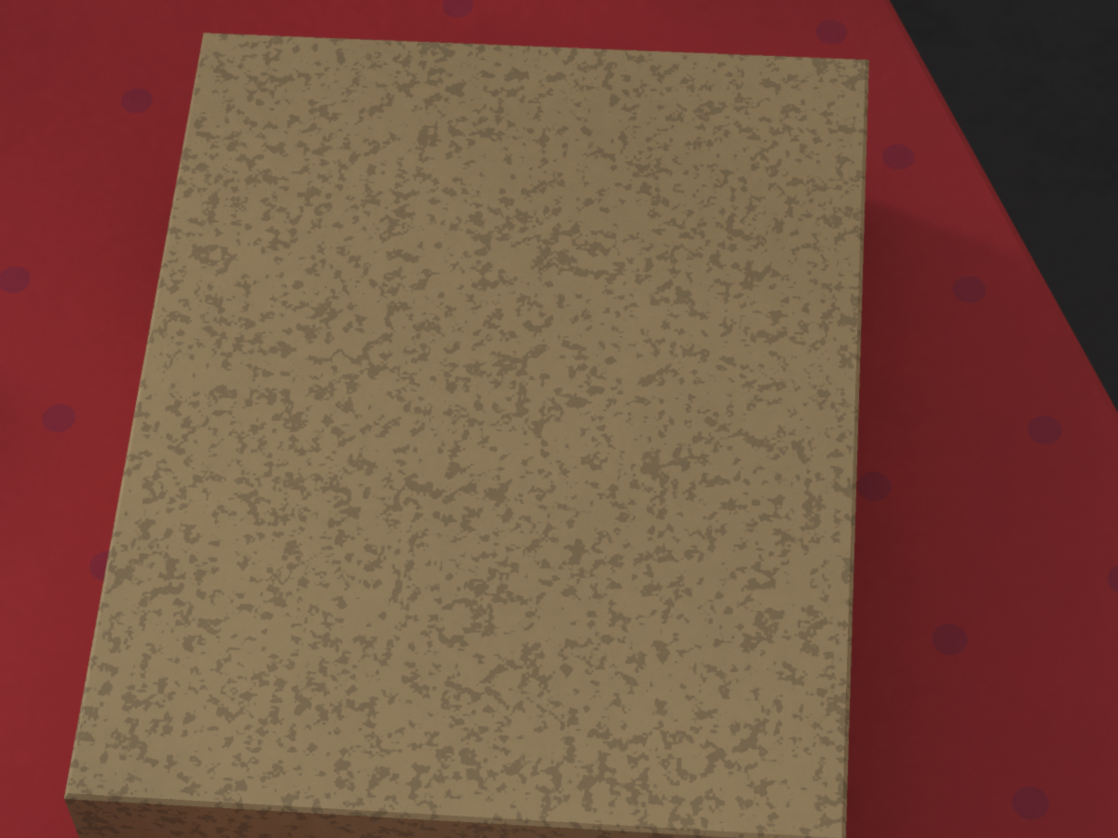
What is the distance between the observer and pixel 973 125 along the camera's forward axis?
1.485 meters

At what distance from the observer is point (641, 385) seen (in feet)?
2.042

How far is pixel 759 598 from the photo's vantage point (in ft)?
1.951

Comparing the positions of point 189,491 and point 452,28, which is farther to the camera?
point 452,28

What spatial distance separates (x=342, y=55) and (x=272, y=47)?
0.016m

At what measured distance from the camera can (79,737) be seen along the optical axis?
58.3cm

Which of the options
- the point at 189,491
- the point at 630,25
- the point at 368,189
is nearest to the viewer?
the point at 189,491

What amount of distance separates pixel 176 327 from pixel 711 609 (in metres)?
0.129

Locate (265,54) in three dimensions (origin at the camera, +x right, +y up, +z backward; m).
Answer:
(-0.065, 0.080, -0.673)

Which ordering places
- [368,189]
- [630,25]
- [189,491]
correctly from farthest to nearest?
[630,25] → [368,189] → [189,491]

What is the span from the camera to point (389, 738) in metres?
0.581

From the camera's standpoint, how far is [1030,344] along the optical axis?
2.247ft

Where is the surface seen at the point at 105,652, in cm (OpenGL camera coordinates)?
(-8.8, -4.5, -59.3)

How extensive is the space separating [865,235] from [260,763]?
20.8 cm

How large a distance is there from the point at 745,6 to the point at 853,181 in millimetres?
106

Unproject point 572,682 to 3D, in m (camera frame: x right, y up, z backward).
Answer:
(0.003, -0.050, -0.586)

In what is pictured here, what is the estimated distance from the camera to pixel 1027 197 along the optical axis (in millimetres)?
1460

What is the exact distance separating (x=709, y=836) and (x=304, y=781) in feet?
0.253

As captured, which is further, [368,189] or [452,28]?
[452,28]

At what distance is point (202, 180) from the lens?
655 mm

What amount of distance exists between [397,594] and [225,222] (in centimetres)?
9.9

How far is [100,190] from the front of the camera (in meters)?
0.717
